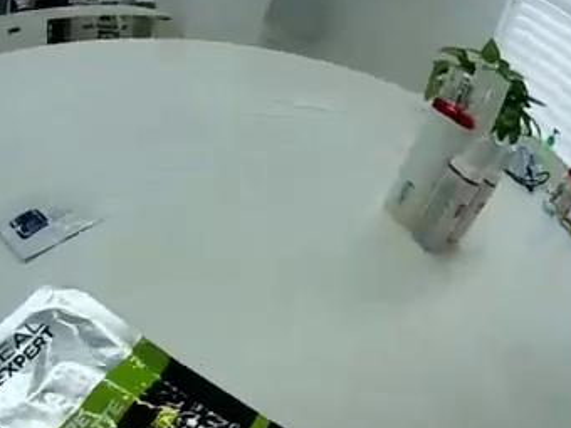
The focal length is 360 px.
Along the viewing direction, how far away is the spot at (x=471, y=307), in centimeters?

27.3

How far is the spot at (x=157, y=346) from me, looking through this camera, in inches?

5.8

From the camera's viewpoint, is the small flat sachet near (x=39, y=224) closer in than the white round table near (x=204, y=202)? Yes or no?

Yes.

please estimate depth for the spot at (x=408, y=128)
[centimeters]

75.1

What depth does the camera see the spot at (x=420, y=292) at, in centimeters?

26.0

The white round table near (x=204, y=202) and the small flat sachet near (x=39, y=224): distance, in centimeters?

11.9

